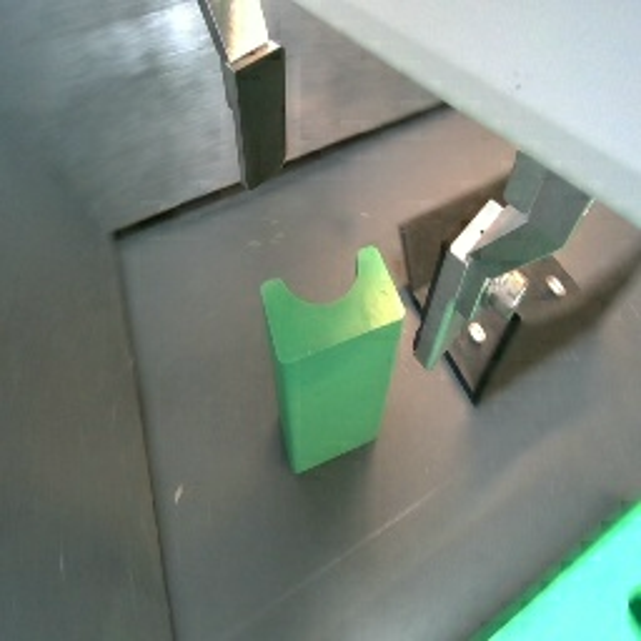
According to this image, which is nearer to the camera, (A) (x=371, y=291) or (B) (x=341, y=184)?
(A) (x=371, y=291)

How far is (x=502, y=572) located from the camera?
21.8cm

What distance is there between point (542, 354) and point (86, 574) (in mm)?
283

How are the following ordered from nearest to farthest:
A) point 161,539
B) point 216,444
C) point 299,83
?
1. point 161,539
2. point 216,444
3. point 299,83

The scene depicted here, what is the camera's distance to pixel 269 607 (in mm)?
211

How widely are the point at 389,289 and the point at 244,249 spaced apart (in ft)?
0.586

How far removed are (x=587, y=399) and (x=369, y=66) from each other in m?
0.285

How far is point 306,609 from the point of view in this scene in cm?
21.1

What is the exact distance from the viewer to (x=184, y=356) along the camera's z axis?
0.925 ft

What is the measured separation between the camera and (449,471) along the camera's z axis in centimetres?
24.4

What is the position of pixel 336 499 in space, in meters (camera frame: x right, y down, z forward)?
(0.014, 0.080, 0.237)

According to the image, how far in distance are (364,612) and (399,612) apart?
19 millimetres

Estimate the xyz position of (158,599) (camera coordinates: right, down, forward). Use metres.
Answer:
(-0.080, 0.108, 0.202)

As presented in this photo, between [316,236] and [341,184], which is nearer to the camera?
[316,236]

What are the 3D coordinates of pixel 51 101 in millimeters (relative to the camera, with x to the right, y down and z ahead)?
(-206, -131, 306)

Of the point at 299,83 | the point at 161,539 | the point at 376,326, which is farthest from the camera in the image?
the point at 299,83

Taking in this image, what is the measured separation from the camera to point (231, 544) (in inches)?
8.89

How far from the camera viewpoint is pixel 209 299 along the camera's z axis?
1.001ft

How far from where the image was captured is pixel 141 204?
13.04 inches

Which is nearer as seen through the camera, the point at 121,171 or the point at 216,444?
the point at 216,444

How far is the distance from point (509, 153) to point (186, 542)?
380 mm

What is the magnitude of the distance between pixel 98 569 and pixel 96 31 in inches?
11.83

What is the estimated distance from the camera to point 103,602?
183mm
